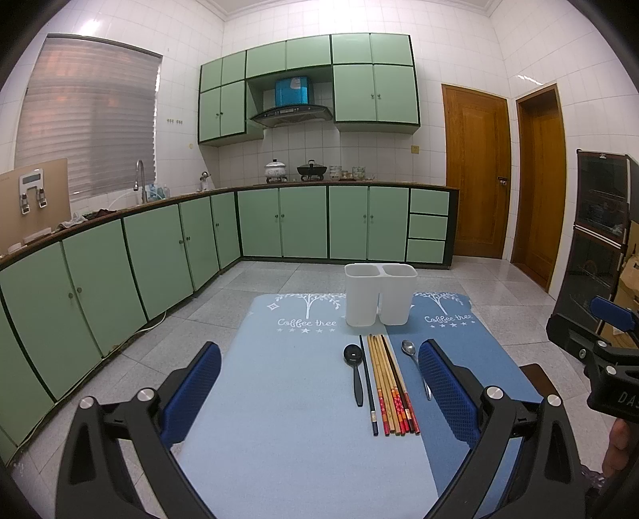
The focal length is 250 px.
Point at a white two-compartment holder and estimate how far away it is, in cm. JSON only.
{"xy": [371, 283], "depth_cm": 48.0}
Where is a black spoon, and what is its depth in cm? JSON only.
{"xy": [351, 352], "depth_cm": 43.3}
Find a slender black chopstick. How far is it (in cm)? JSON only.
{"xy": [374, 418], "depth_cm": 29.8}
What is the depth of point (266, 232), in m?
2.39
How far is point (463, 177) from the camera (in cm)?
225.4
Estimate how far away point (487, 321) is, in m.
1.33
